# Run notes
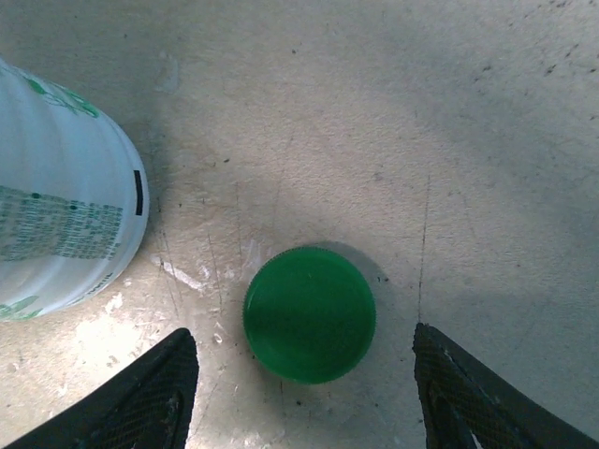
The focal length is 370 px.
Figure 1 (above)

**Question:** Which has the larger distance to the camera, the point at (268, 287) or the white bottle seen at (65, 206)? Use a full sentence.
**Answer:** In this photo, of the point at (268, 287) and the white bottle seen at (65, 206), the more distant one is the point at (268, 287).

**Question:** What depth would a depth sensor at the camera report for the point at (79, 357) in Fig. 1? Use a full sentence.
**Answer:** The range from the camera to the point at (79, 357) in Fig. 1 is 11.6 cm.

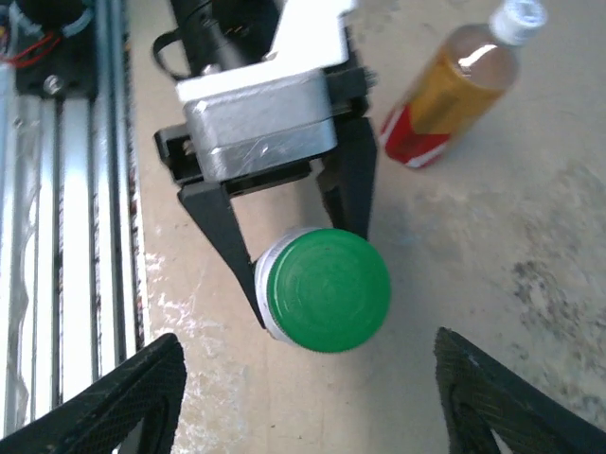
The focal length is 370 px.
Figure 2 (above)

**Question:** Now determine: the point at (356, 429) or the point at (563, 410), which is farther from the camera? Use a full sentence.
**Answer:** From the camera's viewpoint, the farther of the point at (356, 429) and the point at (563, 410) is the point at (356, 429).

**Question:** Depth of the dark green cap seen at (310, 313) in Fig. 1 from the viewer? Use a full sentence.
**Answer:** The dark green cap seen at (310, 313) in Fig. 1 lies at roughly 11.0 cm from the camera.

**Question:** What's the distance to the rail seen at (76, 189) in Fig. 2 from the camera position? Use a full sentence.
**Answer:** The estimated depth of the rail seen at (76, 189) in Fig. 2 from the camera is 34.3 cm.

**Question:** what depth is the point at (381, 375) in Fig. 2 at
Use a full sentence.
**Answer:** The depth of the point at (381, 375) in Fig. 2 is 34.4 cm.

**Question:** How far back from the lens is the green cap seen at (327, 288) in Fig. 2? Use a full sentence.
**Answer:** The estimated depth of the green cap seen at (327, 288) in Fig. 2 from the camera is 11.4 cm.

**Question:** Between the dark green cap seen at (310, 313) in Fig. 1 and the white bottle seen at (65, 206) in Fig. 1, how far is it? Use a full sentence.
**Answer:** The actual distance between the white bottle seen at (65, 206) in Fig. 1 and the dark green cap seen at (310, 313) in Fig. 1 is close to 7.0 cm.

